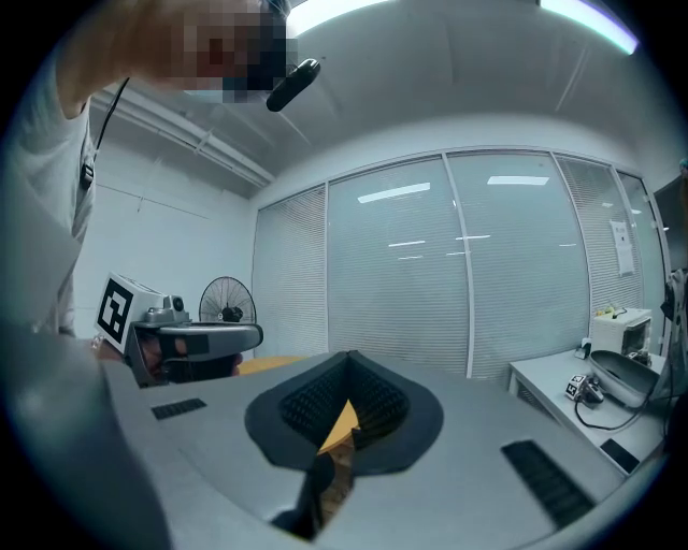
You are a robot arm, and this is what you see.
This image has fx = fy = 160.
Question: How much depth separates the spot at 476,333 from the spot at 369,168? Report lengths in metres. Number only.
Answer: 0.41

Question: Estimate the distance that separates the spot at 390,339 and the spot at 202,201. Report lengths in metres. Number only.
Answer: 2.37

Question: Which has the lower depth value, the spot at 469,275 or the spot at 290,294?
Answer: spot at 469,275

